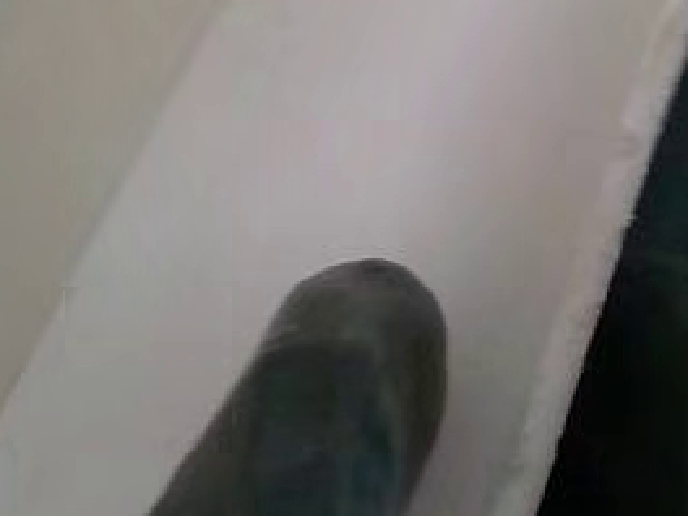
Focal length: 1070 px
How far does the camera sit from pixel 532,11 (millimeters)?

137 millimeters

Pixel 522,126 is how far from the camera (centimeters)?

12.8 centimeters

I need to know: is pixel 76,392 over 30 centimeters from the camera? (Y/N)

N

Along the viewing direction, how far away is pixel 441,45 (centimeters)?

13.9 centimeters

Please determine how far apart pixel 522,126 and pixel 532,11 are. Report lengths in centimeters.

1.9 centimeters

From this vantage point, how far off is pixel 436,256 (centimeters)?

12.0 centimeters

